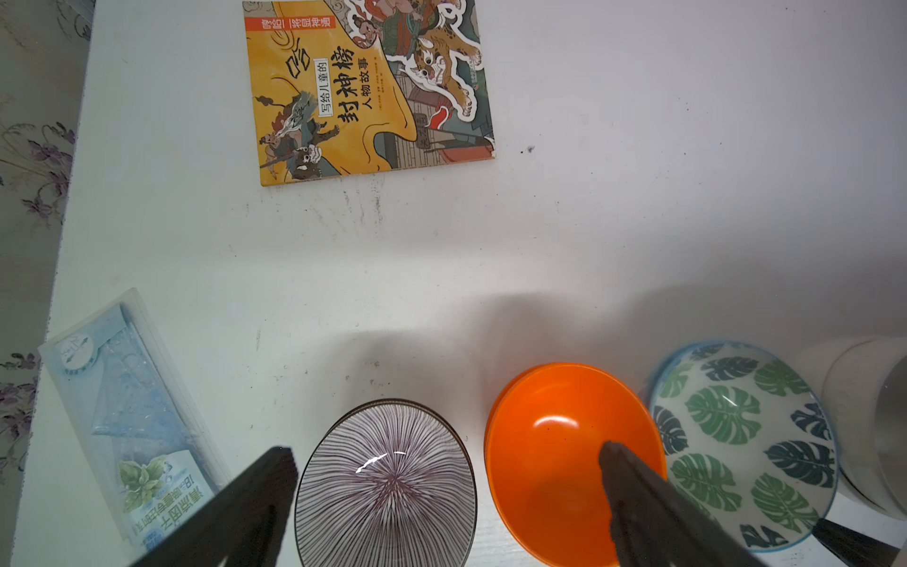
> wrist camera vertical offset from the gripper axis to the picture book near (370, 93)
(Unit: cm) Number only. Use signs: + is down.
-10.0
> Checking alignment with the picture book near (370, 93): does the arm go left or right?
left
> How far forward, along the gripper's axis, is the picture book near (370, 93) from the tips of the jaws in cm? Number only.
29.9
